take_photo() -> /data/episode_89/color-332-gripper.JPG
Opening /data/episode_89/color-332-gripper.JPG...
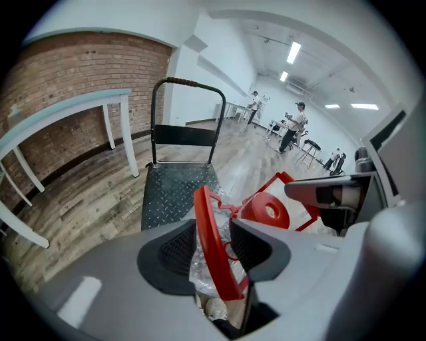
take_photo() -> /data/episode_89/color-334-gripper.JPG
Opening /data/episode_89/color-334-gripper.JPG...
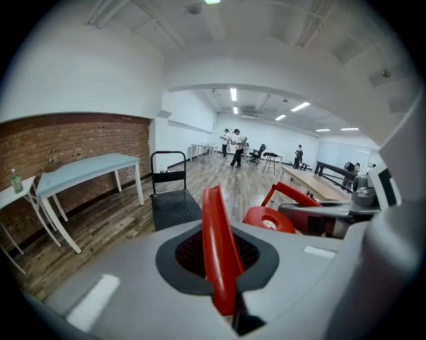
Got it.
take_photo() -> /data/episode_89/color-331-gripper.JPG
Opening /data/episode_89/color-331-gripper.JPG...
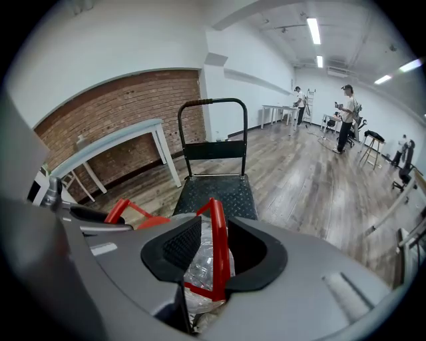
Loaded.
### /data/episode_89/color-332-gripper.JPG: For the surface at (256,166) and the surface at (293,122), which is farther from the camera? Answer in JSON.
{"value": "surface at (293,122)"}

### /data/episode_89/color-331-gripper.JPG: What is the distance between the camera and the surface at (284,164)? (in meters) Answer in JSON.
{"value_m": 1.22}

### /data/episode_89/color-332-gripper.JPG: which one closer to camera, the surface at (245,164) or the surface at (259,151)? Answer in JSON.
{"value": "surface at (245,164)"}

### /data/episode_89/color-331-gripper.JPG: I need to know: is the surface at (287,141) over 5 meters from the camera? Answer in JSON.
{"value": false}

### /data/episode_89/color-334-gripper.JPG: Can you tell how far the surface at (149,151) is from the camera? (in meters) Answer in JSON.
{"value_m": 2.06}

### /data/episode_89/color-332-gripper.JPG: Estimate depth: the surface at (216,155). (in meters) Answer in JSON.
{"value_m": 1.44}

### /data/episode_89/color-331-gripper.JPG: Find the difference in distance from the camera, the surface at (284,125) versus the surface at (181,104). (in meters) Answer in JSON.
{"value_m": 1.79}

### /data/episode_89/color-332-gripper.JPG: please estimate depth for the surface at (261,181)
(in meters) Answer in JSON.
{"value_m": 1.25}

